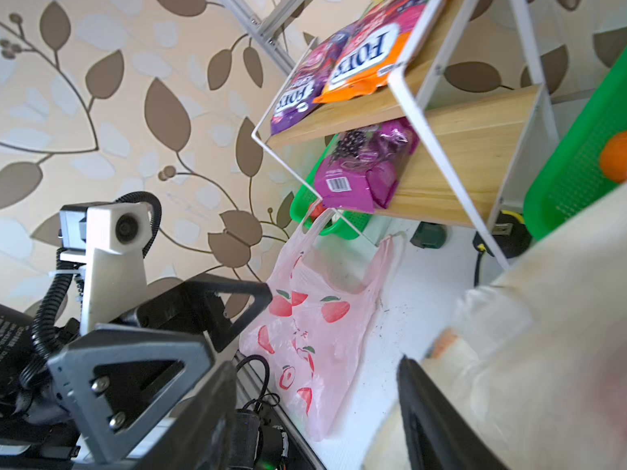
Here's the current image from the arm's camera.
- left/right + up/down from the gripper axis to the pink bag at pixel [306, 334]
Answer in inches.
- Aligning the claw with the pink bag at pixel [306, 334] in gripper coordinates takes 0.7 inches left and 12.5 inches down.
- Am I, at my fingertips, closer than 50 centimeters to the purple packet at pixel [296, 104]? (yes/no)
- Yes.
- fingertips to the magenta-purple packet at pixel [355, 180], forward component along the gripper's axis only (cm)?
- Something like 33.1 centimeters.
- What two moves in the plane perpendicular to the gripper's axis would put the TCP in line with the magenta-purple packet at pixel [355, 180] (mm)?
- It's 61 millimeters right and 48 millimeters down in the gripper's frame.
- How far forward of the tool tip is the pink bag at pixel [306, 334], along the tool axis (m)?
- Roughly 0.302 meters.
